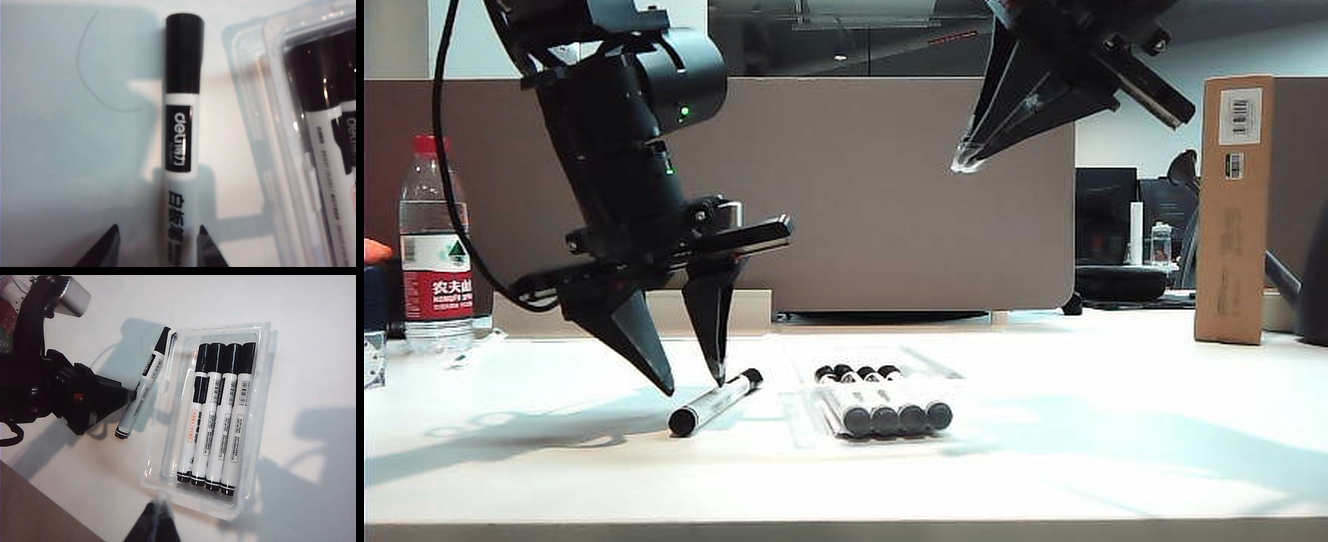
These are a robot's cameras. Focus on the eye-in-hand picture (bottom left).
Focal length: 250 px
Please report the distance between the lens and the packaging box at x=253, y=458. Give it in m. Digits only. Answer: 0.238
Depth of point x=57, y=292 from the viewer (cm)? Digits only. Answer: 19.6
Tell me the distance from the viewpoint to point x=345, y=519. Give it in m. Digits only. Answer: 0.198
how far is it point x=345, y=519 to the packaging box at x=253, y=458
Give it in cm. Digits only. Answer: 8.2
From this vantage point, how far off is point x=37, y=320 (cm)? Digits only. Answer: 20.0
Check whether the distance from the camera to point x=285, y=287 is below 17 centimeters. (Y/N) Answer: N.
